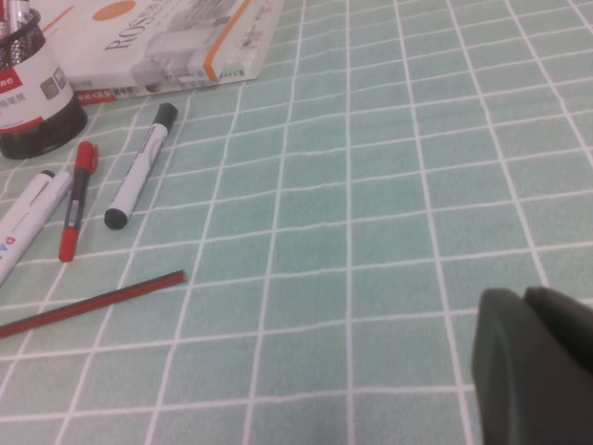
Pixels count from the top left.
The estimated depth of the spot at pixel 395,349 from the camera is 0.27 m.
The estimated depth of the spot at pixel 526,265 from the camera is 0.29 m.
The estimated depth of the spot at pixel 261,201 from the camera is 0.38 m.
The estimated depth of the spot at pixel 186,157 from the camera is 0.44 m.
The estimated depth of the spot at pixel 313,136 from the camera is 0.43 m.
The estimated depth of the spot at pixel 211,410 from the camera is 0.27 m.
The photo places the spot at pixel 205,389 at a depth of 0.28 m.
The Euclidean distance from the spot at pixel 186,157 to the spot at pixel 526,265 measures 0.26 m.
